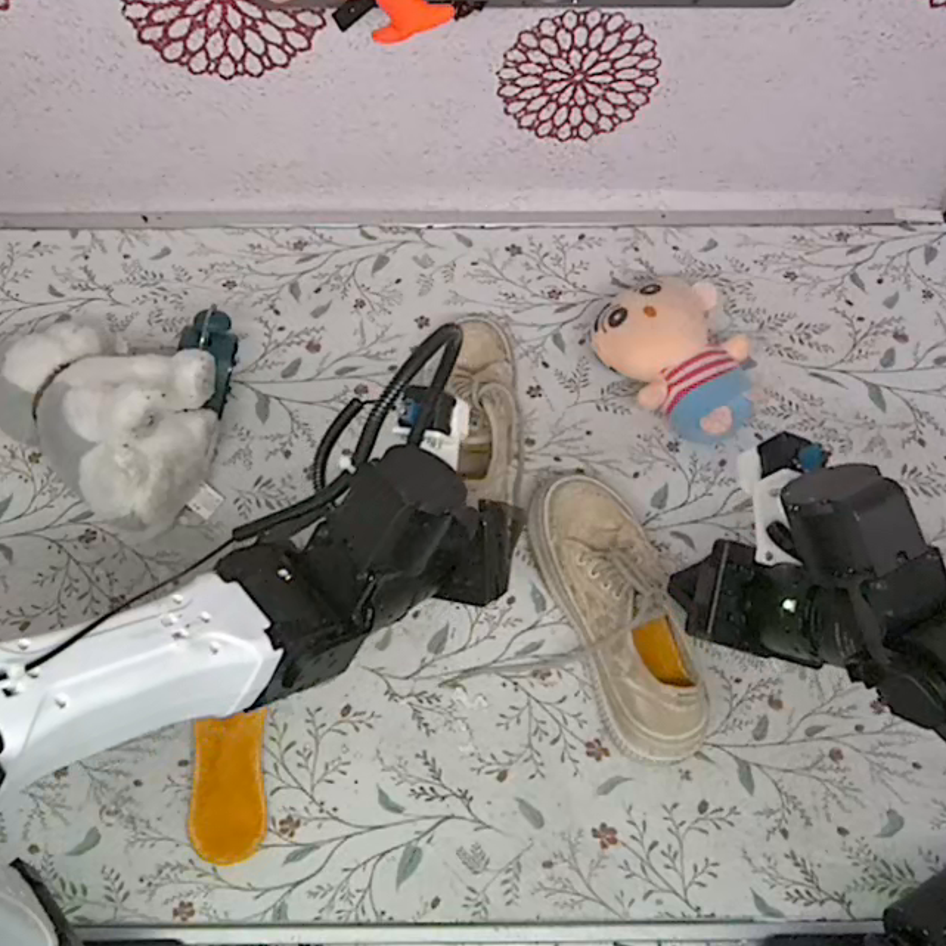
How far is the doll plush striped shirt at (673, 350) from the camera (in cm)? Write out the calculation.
Actual size ~ 14.4 cm
Opposite edges: (673, 276), (673, 425)
Apparent size = 425 - 276 = 149 px
Focal length ~ 1100 px
Distance = focal length * actual size / apparent size = 1100 * 14.4 / 149 = 106.3 cm
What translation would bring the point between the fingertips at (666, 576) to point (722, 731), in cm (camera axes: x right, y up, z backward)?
6.2, -14.0, -6.9
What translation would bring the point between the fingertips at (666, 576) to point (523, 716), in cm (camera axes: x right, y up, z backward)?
-9.6, -13.1, -7.7
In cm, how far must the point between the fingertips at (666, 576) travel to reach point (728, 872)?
22.5
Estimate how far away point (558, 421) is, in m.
1.073
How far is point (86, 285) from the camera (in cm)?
117.8
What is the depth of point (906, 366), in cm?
111.0
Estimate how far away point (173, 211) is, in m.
1.280
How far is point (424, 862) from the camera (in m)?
0.817
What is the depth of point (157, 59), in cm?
112.4
